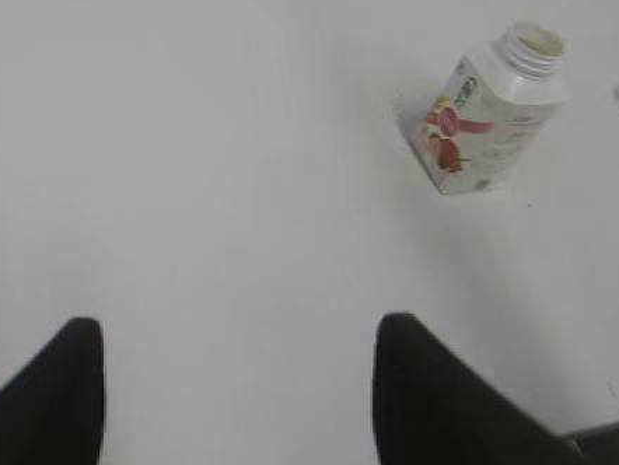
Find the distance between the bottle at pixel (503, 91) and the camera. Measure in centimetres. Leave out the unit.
35.7
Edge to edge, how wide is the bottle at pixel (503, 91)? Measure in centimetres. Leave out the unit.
5.4
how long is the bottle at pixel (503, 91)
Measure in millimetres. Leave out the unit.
105
